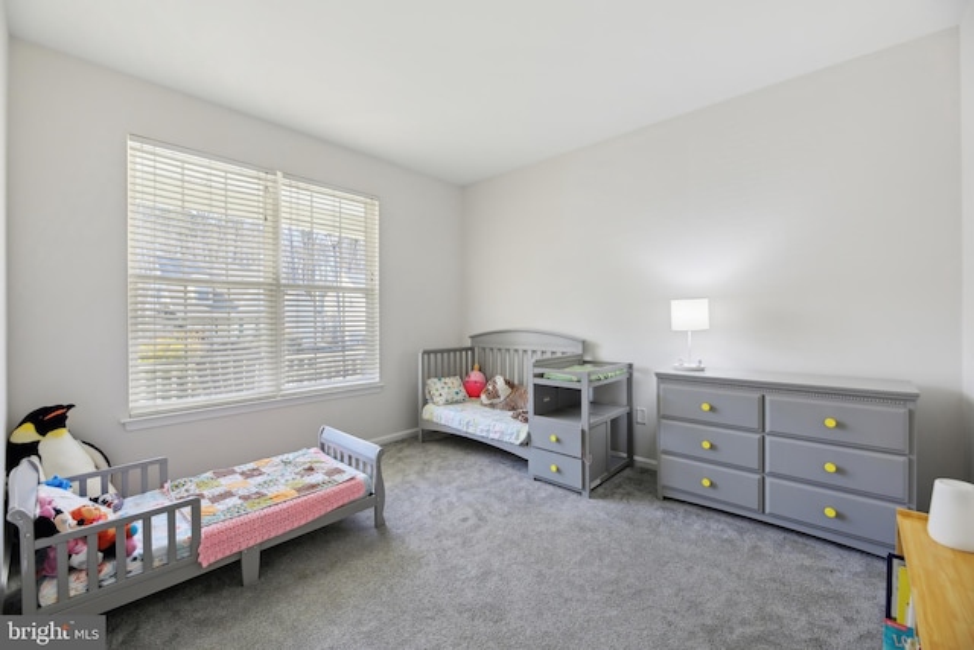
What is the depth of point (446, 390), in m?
3.89
